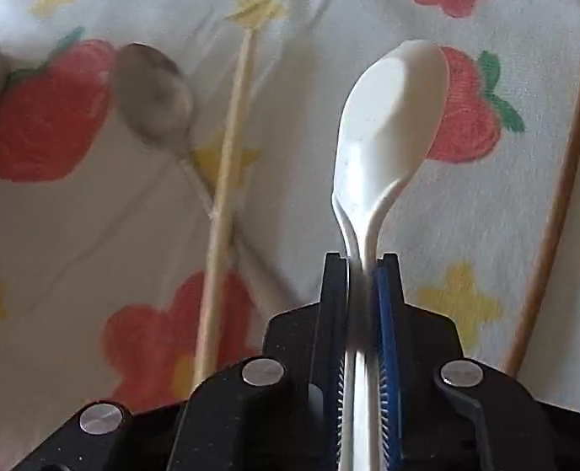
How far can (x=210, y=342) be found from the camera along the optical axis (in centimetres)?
15.7

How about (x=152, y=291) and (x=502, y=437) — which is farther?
(x=152, y=291)

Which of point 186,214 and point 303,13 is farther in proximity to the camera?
point 303,13

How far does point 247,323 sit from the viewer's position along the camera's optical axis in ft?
0.52

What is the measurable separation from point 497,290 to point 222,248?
0.09 metres

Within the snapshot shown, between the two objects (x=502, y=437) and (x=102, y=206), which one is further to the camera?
(x=102, y=206)

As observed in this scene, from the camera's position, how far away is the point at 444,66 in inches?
5.32

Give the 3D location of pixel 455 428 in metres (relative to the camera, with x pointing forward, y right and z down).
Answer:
(0.074, 0.024, 0.031)

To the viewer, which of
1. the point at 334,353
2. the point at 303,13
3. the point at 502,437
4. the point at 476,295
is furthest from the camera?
the point at 303,13

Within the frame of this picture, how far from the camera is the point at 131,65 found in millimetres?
186

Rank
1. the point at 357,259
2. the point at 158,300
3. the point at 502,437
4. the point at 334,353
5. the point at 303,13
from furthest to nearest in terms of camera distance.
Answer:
1. the point at 303,13
2. the point at 158,300
3. the point at 357,259
4. the point at 334,353
5. the point at 502,437

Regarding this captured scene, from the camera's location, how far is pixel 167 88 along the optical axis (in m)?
0.19

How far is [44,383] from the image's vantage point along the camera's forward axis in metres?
0.17

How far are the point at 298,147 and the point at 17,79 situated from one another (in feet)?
0.50

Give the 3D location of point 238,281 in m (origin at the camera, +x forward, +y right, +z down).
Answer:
(0.165, -0.016, 0.015)

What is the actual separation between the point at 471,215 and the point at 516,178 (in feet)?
0.07

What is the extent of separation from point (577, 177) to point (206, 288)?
12.5cm

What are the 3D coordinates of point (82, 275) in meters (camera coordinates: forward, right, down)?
(0.178, -0.075, 0.017)

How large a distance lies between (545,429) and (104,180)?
17.1 centimetres

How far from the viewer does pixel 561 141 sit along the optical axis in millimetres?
156

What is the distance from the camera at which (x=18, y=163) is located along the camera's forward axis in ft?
0.67

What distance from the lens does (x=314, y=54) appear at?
0.624ft

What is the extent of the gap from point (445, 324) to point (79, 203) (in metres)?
0.15
